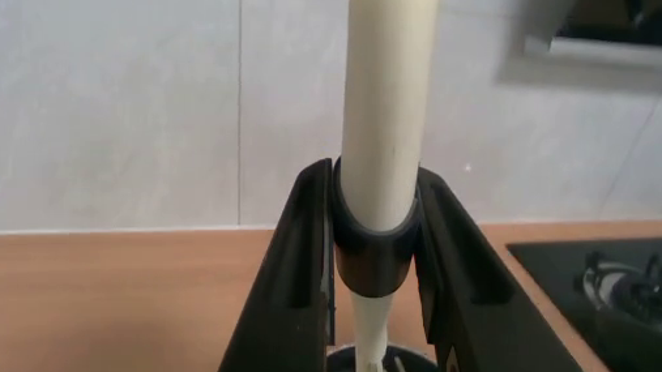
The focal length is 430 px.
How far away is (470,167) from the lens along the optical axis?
2.538 ft

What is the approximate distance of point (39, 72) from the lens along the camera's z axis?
2.021ft

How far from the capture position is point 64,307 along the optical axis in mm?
560

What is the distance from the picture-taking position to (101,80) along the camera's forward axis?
63.8 cm

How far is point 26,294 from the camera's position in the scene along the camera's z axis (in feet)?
1.868

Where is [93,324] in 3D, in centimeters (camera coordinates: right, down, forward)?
(-30.9, 18.0, 54.5)

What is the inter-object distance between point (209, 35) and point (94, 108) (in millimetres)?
212

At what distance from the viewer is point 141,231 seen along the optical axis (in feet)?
2.347

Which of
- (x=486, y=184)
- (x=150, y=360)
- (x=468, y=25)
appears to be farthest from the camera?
(x=486, y=184)

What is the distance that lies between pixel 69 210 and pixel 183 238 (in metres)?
0.204

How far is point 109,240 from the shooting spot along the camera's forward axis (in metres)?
0.683

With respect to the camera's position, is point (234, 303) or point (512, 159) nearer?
point (234, 303)

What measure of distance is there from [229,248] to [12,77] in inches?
15.76

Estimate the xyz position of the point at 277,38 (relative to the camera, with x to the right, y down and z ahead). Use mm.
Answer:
(-83, -227, 662)

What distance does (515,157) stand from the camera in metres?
0.778

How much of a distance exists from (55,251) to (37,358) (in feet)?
0.650

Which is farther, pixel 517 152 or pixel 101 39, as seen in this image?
pixel 517 152

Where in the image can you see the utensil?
(388,89)
